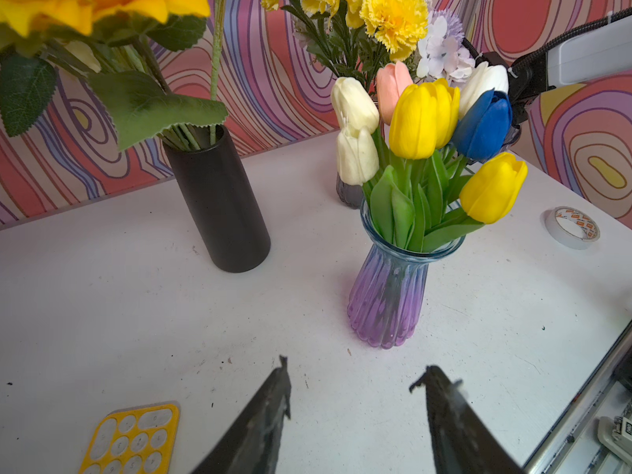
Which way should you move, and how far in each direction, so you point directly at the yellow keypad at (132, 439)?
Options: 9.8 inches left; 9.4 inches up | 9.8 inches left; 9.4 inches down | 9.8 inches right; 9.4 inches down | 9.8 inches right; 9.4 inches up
9.8 inches left; 9.4 inches down
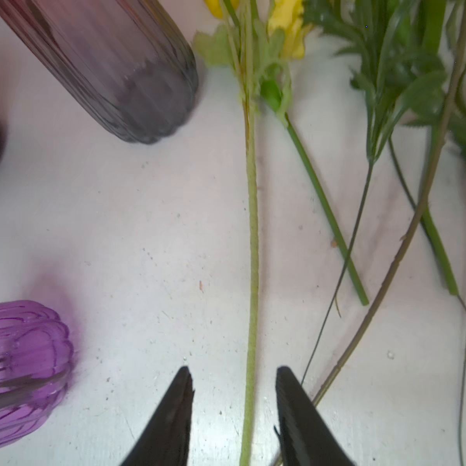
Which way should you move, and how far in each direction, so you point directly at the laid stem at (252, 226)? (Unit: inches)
0.5 inches right; 0.1 inches up.
